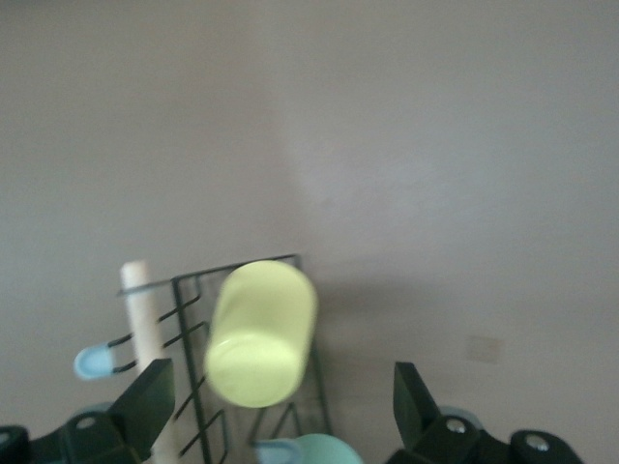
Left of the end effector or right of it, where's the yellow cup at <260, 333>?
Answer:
Left
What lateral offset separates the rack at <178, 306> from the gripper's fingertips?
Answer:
Left: 4.8 in
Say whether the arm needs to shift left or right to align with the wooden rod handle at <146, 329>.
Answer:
Left
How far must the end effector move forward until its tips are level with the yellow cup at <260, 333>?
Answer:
About 1.0 in
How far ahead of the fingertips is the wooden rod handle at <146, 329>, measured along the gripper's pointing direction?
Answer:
About 1.6 in
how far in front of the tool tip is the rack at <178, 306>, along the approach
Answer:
About 8.3 in
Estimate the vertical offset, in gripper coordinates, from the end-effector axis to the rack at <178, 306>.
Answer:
Down: 1.5 in
